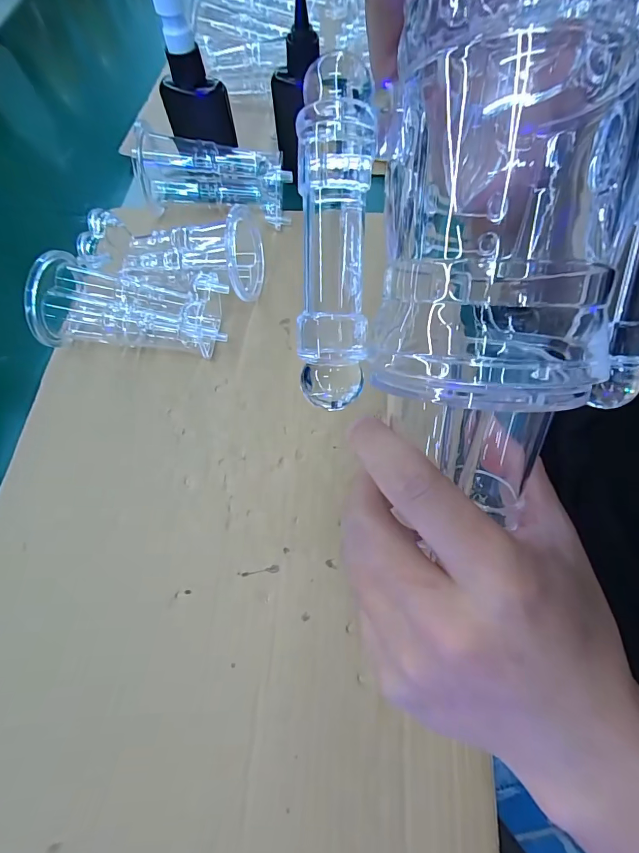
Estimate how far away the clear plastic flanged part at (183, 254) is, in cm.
32.8
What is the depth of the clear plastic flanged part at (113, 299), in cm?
30.9
